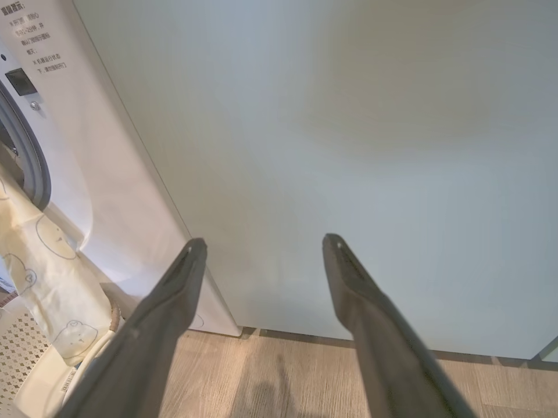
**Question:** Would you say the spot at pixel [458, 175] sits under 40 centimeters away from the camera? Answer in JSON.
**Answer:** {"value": true}

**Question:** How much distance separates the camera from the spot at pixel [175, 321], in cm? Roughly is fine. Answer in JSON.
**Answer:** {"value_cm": 7}

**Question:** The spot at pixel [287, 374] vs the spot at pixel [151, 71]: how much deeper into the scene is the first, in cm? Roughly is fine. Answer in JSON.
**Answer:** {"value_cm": 28}

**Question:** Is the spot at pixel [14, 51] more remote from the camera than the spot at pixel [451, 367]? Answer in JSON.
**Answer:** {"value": false}

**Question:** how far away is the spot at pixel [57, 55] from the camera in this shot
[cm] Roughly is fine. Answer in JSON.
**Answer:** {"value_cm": 19}

